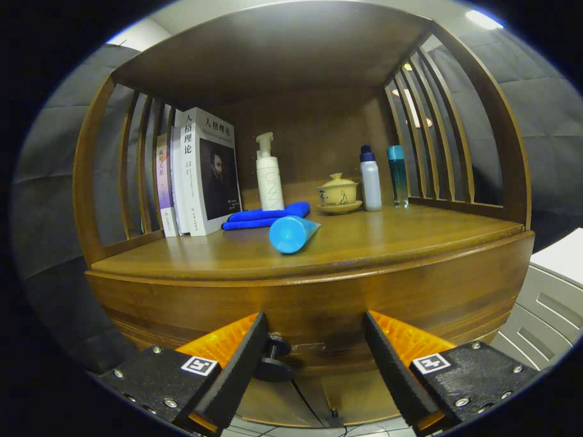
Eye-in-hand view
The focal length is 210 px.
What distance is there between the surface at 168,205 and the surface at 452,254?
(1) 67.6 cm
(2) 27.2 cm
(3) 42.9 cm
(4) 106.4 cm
(3) 42.9 cm
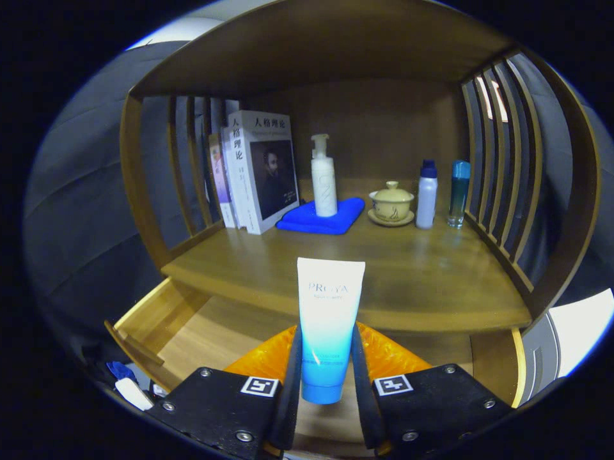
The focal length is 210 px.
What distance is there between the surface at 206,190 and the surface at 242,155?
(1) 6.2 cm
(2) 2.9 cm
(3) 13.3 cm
(3) 13.3 cm
